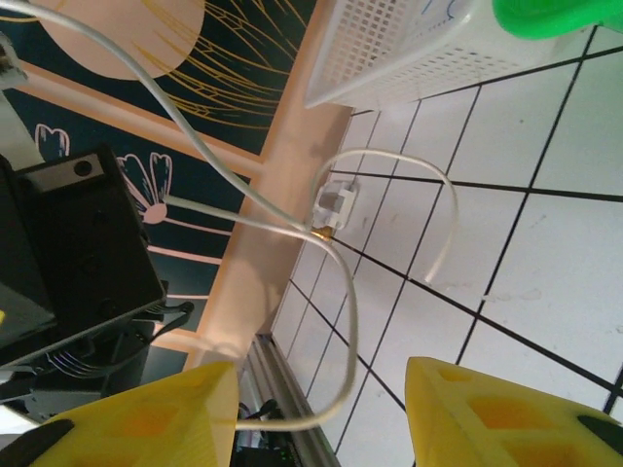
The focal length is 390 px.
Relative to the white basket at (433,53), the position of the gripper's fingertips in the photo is lower.
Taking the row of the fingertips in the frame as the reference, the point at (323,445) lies below it.
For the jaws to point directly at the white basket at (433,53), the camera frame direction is up.
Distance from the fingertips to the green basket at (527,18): 210 mm.
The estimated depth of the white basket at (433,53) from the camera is 269 mm.
